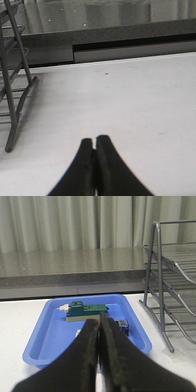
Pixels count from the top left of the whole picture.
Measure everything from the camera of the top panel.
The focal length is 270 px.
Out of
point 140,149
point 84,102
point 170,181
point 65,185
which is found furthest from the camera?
point 84,102

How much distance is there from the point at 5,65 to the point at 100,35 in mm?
321

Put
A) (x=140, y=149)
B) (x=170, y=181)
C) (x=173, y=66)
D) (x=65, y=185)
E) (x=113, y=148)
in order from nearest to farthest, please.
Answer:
(x=65, y=185)
(x=113, y=148)
(x=170, y=181)
(x=140, y=149)
(x=173, y=66)

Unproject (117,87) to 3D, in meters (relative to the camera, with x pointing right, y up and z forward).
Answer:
(0.043, 0.022, 0.603)

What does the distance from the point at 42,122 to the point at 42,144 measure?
0.065 metres

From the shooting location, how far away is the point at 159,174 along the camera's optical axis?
0.371 m

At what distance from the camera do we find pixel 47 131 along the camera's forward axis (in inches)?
18.79

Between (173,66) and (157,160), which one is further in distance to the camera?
(173,66)

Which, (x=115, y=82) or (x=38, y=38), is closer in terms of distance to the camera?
(x=115, y=82)

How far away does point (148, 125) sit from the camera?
1.537ft

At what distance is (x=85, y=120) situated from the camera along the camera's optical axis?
498mm

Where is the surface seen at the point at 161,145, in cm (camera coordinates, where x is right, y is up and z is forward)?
(9.5, -7.1, 42.0)

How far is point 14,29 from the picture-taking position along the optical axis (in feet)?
1.721

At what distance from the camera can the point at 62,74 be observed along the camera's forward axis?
27.19 inches

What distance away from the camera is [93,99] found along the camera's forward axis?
56.4 cm

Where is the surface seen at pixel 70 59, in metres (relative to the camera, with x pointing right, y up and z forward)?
(-0.076, 0.103, 0.739)

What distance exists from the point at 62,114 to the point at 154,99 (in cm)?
18.3

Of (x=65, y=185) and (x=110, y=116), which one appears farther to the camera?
(x=110, y=116)

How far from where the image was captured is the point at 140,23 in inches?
27.92

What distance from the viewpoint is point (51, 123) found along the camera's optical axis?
0.499 m

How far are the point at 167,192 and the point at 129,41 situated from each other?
0.476 metres

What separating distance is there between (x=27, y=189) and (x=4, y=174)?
48 millimetres

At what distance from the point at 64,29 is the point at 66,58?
0.248 ft
